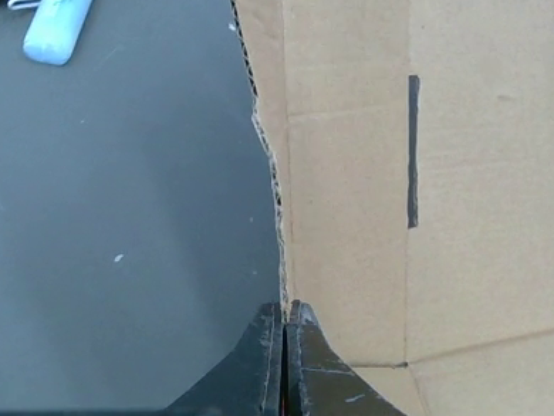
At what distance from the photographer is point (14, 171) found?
0.26 m

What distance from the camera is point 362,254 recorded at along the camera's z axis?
0.701 ft

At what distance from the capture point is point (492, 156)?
226 millimetres

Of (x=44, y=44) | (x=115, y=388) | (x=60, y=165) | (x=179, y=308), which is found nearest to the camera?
(x=115, y=388)

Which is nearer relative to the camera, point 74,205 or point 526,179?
point 526,179

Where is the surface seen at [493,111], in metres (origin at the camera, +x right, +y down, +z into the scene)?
(0.086, -0.038, 0.223)

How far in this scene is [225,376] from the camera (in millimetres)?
93

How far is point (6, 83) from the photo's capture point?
283mm

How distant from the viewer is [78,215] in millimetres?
250

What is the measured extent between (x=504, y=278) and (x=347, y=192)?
8.6 cm

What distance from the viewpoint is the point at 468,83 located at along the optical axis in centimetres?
21.8

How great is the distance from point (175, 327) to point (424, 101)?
134mm

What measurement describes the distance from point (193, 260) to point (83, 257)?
4.8 cm

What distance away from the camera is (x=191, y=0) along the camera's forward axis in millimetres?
336

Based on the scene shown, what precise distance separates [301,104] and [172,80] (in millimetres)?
133

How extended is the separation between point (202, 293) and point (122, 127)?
0.10m

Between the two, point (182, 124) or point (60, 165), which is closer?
point (60, 165)

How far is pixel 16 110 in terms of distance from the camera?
0.28 m

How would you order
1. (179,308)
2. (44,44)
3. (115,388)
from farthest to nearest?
(44,44)
(179,308)
(115,388)

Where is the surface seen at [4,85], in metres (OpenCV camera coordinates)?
(-0.136, -0.061, 0.282)

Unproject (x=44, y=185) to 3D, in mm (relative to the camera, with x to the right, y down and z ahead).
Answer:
(-106, -10, 255)

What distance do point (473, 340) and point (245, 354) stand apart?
162mm

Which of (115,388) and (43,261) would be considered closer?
(115,388)
